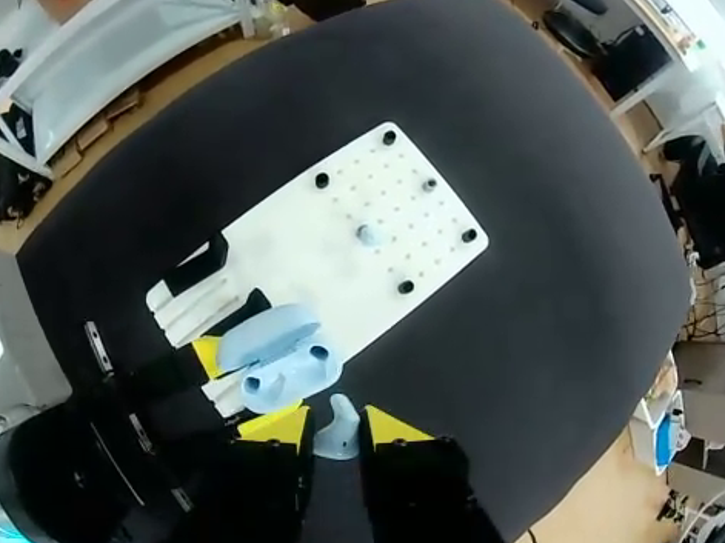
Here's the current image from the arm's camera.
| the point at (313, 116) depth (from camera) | 31 cm. |
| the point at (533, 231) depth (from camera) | 32 cm. |
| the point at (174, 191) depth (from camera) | 28 cm. |
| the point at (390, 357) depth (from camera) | 28 cm. |
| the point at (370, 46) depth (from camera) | 33 cm. |
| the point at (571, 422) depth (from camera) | 29 cm. |
